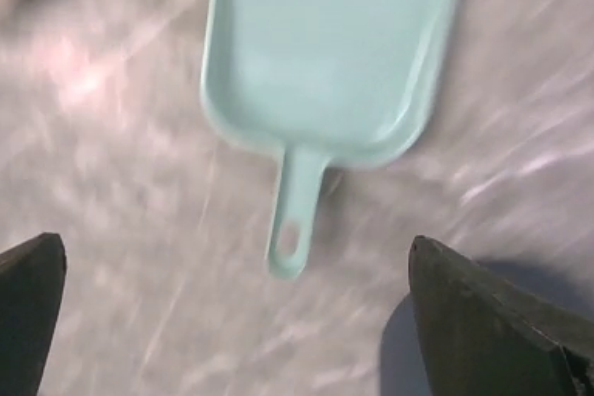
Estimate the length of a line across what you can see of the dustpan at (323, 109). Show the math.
Real span ≈ 14.7 cm
Edges: (201, 93), (426, 123)
Span in the image = √((426 - 201)² + (123 - 93)²) = 227 px
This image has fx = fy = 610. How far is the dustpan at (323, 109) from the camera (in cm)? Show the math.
Distance = focal length × real span / span in the image = 610 × 14.7 / 227 = 39.5 cm
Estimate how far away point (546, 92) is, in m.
0.375
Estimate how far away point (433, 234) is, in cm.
41.1
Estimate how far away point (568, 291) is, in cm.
38.0
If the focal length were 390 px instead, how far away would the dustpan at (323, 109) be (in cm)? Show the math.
Distance = focal length × real span / span in the image = 390 × 14.7 / 227 = 25.3 cm
